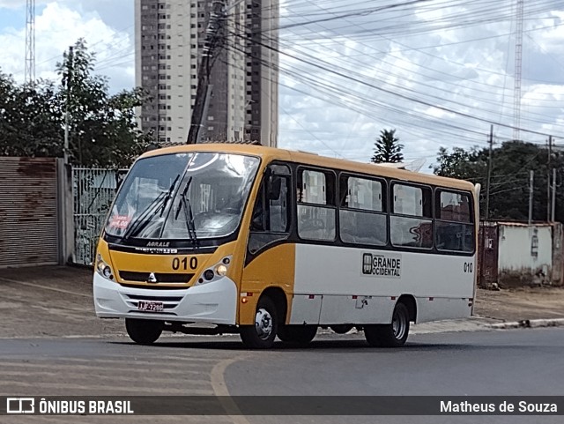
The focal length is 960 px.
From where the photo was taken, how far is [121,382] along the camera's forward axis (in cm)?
917

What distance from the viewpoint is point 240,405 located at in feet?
28.2

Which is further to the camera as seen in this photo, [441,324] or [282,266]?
[441,324]

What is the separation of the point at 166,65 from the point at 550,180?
29.3 meters

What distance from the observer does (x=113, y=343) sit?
1430cm

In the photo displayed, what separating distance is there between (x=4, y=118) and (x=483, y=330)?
50.8 ft

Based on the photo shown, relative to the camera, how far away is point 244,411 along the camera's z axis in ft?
27.3

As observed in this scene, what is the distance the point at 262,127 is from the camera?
59000 millimetres

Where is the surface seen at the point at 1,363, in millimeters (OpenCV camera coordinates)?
(-2974, 1606, 10141)

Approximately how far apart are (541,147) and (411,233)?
182ft

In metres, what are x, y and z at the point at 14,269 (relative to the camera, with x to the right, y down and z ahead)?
(-6.34, 1.36, 22.70)

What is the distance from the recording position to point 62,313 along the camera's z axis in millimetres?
18906

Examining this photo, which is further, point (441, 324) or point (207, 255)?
point (441, 324)

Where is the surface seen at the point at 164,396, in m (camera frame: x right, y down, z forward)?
(-1.07, 1.67, 8.66)

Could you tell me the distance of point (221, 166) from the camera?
1366 centimetres

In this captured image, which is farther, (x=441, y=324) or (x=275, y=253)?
(x=441, y=324)

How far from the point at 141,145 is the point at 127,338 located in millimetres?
14334

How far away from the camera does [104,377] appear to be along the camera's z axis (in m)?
9.36

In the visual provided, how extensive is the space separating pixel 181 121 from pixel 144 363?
60878 millimetres

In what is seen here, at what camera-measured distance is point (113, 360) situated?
10828 mm

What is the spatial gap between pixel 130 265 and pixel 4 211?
397 inches

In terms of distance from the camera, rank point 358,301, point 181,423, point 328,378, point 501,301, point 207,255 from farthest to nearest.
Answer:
point 501,301
point 358,301
point 207,255
point 328,378
point 181,423

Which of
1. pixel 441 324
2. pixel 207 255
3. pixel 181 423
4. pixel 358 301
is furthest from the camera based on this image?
pixel 441 324
